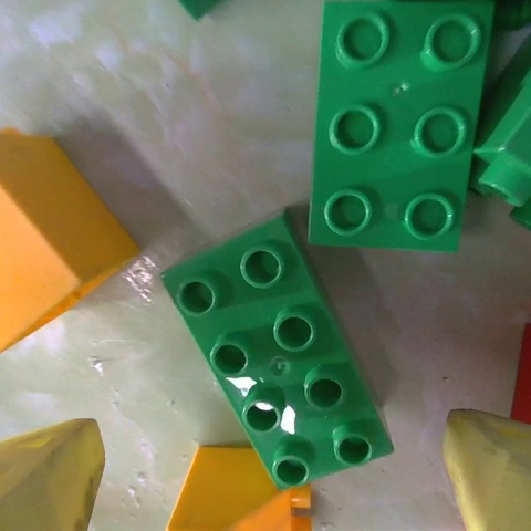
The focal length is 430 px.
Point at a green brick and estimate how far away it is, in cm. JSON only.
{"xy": [278, 382], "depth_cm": 10.1}
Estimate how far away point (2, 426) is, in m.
0.138
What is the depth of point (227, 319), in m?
0.098
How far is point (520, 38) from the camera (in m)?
0.096
